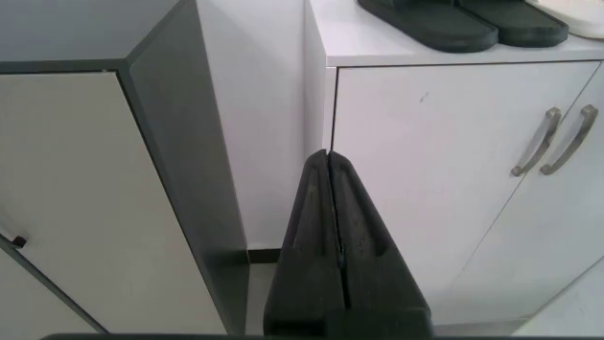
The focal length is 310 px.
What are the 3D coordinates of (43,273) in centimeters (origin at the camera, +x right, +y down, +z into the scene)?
(-36.4, 14.6, 43.1)

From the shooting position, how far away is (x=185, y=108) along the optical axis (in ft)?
1.270

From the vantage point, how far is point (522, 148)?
0.323 meters

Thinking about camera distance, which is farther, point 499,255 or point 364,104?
point 499,255

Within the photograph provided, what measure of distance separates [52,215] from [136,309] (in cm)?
24.6

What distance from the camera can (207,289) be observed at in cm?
48.9

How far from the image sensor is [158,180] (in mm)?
332

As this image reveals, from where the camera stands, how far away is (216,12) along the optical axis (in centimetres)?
44.6

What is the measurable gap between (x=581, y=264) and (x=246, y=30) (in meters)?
0.659

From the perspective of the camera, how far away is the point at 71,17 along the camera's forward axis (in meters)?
0.317

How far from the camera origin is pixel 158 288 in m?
0.479

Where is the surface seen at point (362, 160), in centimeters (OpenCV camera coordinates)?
(6.2, -1.0, 32.0)

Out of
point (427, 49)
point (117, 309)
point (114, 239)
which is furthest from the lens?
point (117, 309)

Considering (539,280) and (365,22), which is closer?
(365,22)

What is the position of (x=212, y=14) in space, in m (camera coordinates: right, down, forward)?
(-0.129, -0.223, 0.448)

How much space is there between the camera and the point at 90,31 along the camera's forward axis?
295 mm

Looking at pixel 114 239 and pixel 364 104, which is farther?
pixel 114 239

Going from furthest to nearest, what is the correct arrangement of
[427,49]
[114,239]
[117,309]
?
[117,309] → [114,239] → [427,49]

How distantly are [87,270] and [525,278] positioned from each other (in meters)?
0.701

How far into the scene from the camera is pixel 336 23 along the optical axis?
29.5 cm

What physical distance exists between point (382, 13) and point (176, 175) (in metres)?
0.275

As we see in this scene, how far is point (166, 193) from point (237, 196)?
0.358m

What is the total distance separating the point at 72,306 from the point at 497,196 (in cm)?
65.2
